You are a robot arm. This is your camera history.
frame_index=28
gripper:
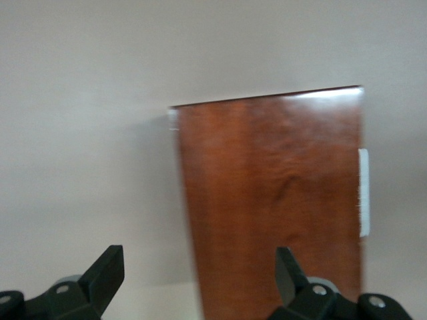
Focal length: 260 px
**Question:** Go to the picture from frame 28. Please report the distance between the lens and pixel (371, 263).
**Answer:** 623 mm

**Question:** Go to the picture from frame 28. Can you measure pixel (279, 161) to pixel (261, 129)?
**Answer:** 52 mm

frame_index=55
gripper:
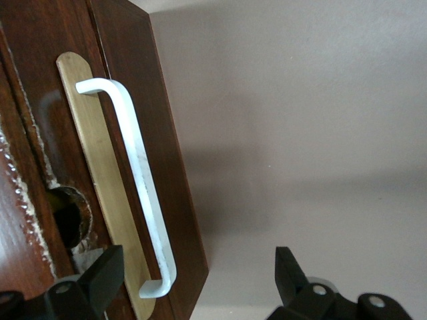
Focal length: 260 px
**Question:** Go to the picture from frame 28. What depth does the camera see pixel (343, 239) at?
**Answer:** 384 mm

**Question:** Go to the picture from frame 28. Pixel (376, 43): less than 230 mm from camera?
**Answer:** no

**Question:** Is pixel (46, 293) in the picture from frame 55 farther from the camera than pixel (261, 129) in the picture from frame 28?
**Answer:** no

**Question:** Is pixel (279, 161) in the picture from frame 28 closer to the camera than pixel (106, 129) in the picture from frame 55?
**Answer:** no

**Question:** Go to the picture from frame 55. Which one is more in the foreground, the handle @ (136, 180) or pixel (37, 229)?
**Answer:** pixel (37, 229)

